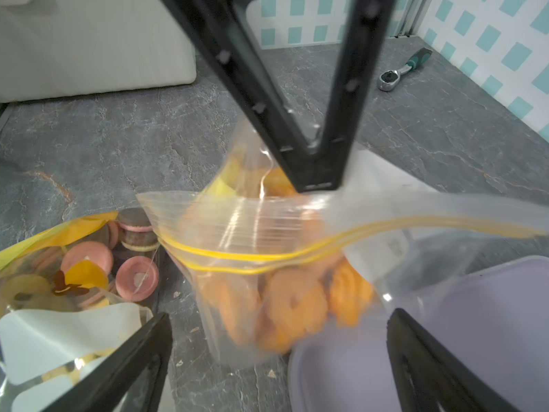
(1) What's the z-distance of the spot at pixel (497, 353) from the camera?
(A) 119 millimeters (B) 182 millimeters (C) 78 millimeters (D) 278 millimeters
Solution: (B)
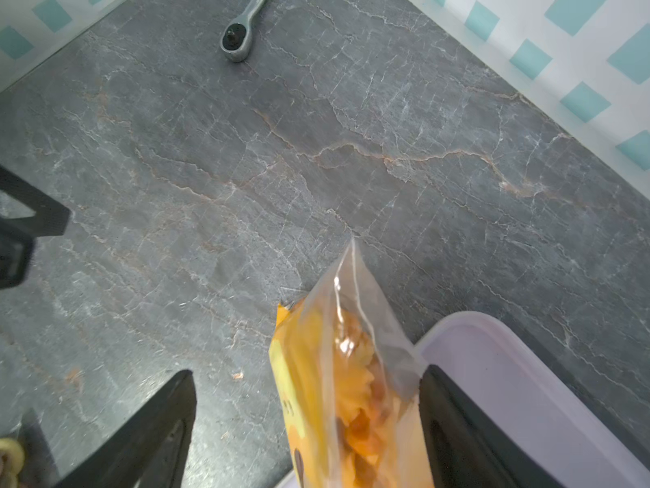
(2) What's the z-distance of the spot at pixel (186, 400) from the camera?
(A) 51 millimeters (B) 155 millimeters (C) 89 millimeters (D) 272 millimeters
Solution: (C)
